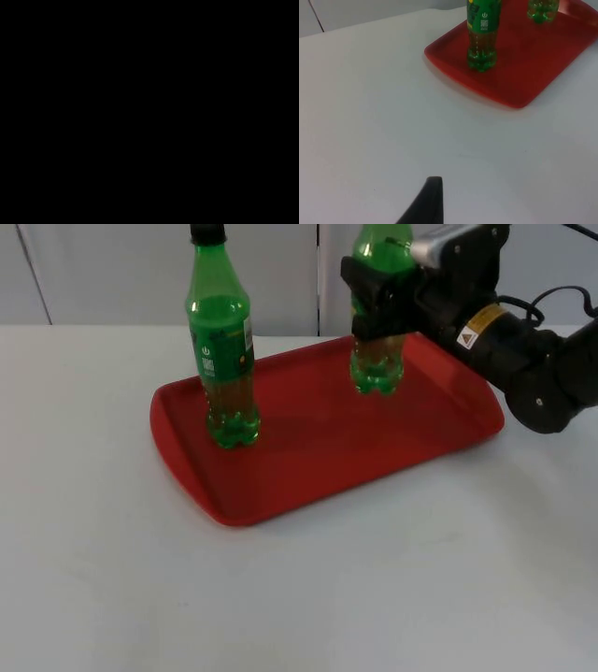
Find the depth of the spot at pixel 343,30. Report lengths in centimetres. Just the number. 70.0
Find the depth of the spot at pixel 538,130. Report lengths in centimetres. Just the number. 48.3
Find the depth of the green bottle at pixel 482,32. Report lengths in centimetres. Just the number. 50.3
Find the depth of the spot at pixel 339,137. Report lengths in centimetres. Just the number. 49.6
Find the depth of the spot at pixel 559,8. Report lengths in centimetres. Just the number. 69.6
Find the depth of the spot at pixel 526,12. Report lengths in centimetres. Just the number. 70.5
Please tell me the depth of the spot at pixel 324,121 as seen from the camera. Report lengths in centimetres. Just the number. 52.0
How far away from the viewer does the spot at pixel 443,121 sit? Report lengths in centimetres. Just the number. 50.6
